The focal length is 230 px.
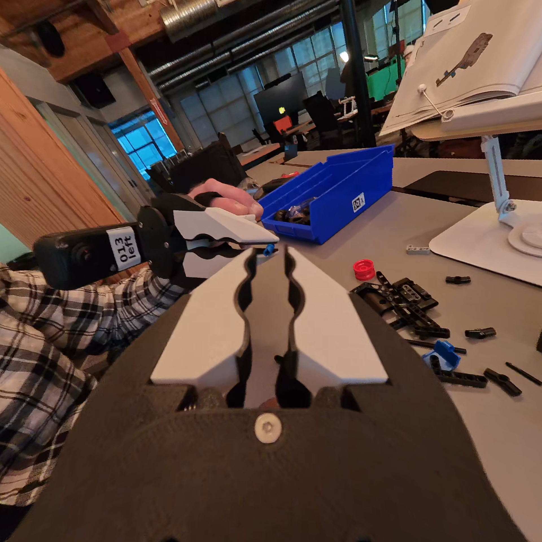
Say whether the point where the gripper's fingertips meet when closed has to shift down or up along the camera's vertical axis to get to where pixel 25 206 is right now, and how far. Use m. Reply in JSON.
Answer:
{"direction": "up", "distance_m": 0.138}

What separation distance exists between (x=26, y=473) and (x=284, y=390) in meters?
0.261

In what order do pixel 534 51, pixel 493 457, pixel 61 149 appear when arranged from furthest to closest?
pixel 61 149
pixel 534 51
pixel 493 457

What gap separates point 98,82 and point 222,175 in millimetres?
5652

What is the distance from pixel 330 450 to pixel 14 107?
84.9 cm

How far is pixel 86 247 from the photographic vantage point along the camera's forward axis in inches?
7.34

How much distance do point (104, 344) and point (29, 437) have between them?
177mm

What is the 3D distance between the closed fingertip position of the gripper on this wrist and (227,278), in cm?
5.7

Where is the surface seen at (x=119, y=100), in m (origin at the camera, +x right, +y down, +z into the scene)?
(-3.267, -3.687, 4.906)

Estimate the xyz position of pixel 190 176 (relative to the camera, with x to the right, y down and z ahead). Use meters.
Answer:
(-0.403, -0.477, 1.141)

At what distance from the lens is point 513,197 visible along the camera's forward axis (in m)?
0.375

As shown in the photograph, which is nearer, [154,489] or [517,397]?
[154,489]

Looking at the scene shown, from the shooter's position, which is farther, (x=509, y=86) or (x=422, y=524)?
(x=509, y=86)

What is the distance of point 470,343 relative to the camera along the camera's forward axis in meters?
0.231

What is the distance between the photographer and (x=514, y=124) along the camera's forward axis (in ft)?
0.736

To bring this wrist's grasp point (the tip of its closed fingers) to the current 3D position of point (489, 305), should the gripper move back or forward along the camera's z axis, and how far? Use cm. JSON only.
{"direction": "forward", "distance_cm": 10.0}

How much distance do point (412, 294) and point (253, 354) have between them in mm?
228

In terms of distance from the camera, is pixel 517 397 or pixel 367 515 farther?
pixel 517 397

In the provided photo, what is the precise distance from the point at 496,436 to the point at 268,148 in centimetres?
198.1

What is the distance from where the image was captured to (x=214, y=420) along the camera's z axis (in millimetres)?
51

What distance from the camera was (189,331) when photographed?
0.077 meters

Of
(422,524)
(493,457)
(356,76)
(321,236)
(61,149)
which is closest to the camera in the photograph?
(422,524)

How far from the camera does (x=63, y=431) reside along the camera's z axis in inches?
9.88

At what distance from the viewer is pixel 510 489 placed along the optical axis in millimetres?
152

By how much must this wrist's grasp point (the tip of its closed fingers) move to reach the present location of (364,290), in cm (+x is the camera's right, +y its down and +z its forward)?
(13.2, 4.2, 17.1)

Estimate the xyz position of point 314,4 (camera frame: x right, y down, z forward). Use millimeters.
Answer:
(885, -5440, 4645)

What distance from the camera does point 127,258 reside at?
0.739 feet
